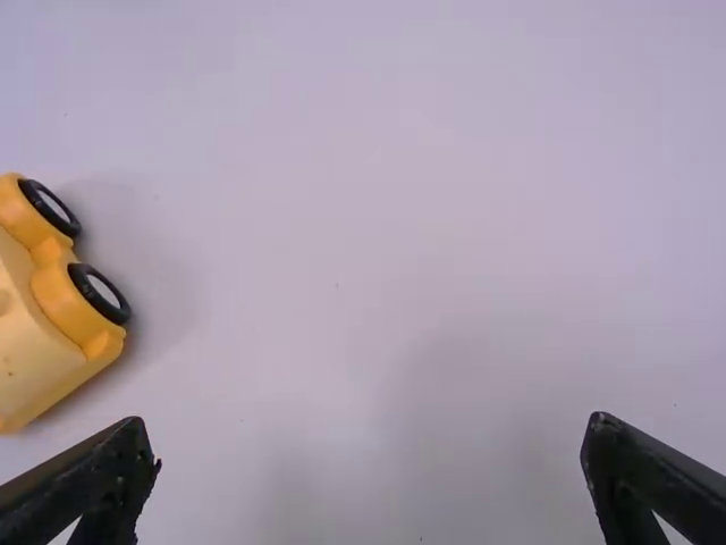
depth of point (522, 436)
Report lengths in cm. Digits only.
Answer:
14.7
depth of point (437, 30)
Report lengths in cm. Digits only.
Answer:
21.9
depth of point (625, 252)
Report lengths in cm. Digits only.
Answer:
16.8
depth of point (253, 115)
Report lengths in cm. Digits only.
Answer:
20.8
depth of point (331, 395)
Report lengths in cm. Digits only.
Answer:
15.7
